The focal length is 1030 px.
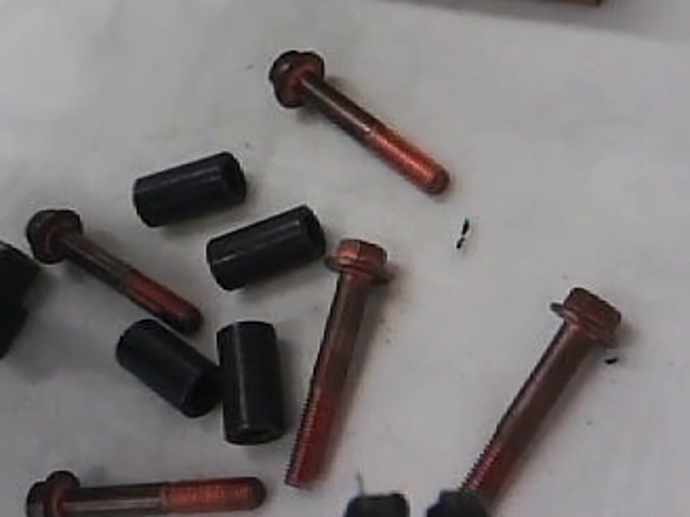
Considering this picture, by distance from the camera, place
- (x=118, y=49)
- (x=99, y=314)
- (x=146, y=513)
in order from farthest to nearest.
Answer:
(x=118, y=49) → (x=99, y=314) → (x=146, y=513)

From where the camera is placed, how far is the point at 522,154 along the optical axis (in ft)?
1.000

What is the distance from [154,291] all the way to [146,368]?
28mm

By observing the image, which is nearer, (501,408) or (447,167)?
(501,408)

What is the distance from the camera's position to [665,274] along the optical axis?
27.3cm

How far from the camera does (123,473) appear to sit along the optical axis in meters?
0.325

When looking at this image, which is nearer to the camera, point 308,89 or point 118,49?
point 308,89

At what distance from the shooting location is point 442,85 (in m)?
0.326

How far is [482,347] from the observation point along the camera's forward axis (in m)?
0.288

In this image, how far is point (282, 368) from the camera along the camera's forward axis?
12.35 inches

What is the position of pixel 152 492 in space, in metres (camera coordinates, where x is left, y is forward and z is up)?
(0.057, 0.308, -0.070)

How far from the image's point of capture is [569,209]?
0.959 feet

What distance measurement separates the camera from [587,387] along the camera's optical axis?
0.271m

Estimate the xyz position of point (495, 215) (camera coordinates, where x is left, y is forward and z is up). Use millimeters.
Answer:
(-45, 302, 13)

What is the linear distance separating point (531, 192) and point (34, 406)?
0.179m

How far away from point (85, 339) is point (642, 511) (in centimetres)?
19.2

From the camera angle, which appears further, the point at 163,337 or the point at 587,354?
the point at 163,337

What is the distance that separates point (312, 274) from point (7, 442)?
119 mm

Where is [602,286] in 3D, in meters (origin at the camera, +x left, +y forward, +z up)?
(-0.071, 0.280, -0.008)

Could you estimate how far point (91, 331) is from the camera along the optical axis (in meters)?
0.350

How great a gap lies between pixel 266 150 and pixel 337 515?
126 mm

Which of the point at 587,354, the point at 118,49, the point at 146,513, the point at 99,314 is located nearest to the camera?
the point at 587,354

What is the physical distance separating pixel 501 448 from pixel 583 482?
23 millimetres
